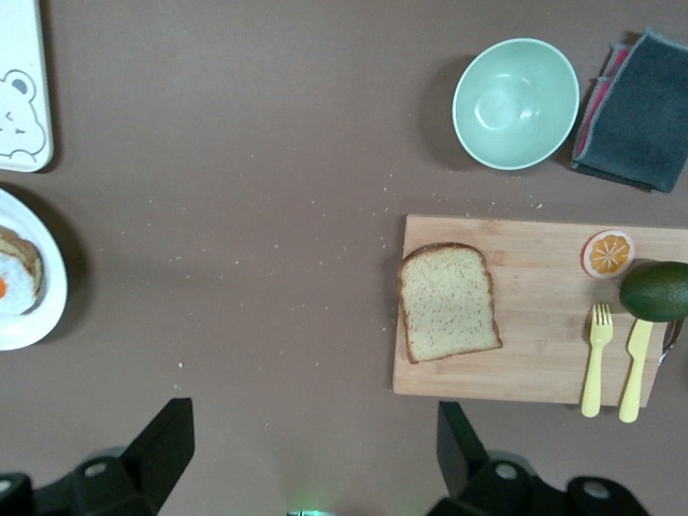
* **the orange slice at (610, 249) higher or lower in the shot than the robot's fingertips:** higher
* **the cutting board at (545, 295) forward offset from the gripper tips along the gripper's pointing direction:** 329 mm
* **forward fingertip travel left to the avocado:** 267 mm
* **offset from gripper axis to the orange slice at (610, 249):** right 313 mm; up 35 mm
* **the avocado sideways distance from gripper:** right 335 mm
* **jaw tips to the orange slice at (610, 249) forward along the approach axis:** 309 mm
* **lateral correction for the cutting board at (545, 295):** right 252 mm
